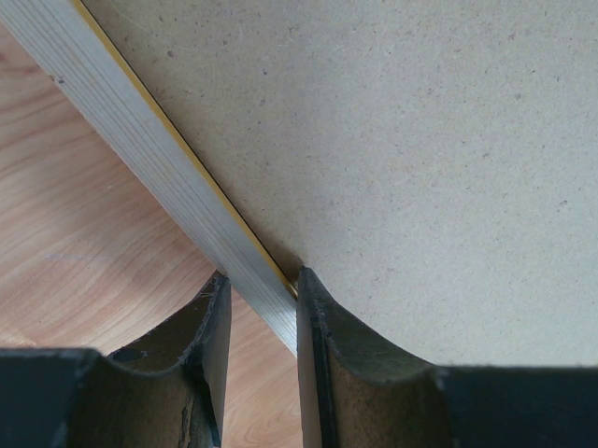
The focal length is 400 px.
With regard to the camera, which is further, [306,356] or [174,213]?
[174,213]

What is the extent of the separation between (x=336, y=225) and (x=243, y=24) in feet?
0.250

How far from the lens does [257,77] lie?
116mm

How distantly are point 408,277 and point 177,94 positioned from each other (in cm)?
11.9

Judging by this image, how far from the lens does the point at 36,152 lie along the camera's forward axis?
11.1cm

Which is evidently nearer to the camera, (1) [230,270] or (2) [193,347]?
(2) [193,347]

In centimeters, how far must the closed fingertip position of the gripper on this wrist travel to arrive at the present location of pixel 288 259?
1.3

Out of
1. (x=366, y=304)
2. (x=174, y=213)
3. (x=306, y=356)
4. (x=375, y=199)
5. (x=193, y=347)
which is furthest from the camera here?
(x=366, y=304)

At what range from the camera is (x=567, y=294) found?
0.207 meters

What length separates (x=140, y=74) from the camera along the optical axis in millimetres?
108

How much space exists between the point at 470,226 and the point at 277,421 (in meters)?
0.143

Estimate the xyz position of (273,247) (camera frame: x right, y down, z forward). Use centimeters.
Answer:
(-1.0, 0.9, 15.2)

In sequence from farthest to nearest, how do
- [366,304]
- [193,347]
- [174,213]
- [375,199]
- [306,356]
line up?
[366,304]
[375,199]
[174,213]
[306,356]
[193,347]

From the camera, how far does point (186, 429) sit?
0.192 feet

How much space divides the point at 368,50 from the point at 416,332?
13.5 centimetres

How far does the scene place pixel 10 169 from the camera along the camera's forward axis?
0.111m

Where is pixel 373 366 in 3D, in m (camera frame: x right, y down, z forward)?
(0.012, 0.024, 0.068)

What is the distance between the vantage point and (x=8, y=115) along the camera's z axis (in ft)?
0.341

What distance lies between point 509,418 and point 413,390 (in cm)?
1.0

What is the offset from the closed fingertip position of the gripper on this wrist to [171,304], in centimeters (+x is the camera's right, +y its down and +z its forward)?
(-3.7, 1.3, 0.7)

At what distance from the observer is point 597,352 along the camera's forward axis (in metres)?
0.243

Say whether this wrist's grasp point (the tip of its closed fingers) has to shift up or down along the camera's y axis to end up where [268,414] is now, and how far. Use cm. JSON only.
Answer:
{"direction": "down", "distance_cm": 8.3}

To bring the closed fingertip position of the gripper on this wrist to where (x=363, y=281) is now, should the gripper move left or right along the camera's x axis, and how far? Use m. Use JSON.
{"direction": "right", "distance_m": 0.040}

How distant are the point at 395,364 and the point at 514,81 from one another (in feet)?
0.362

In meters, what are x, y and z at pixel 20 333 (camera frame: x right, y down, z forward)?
(-0.105, 0.041, 0.143)

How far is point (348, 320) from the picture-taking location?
0.316ft

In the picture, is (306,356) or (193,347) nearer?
(193,347)
